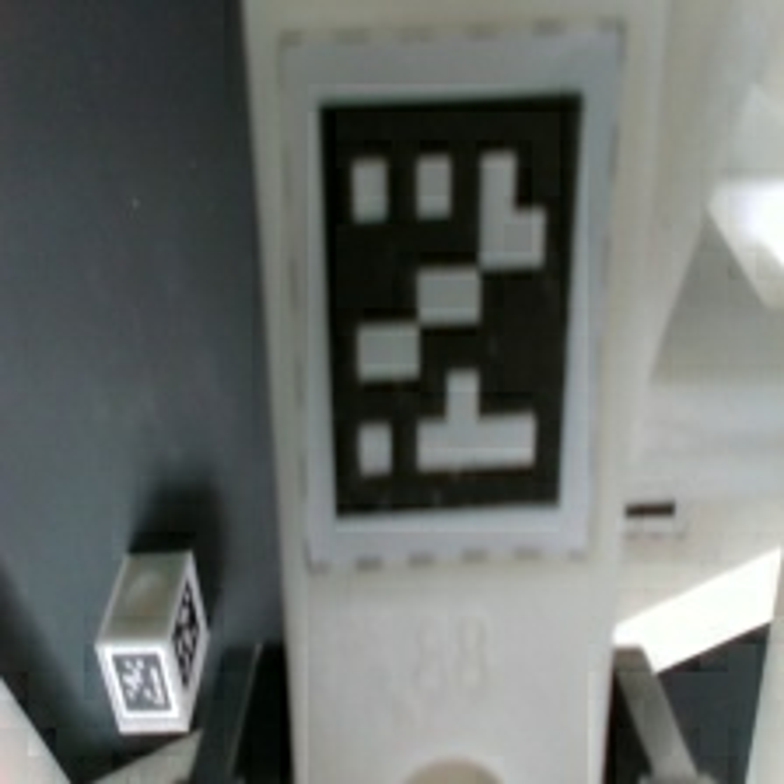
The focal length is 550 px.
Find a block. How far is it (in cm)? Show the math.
Pixel: (152, 645)
Opposite edges: (96, 644), (204, 644)
Apparent size = 204 - 96 = 108 px
True size: about 4.4 cm
Distance = focal length * true size / apparent size = 550 * 4.4 / 108 = 22.4 cm
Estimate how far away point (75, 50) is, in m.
0.183
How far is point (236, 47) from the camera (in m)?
0.181
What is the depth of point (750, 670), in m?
0.264
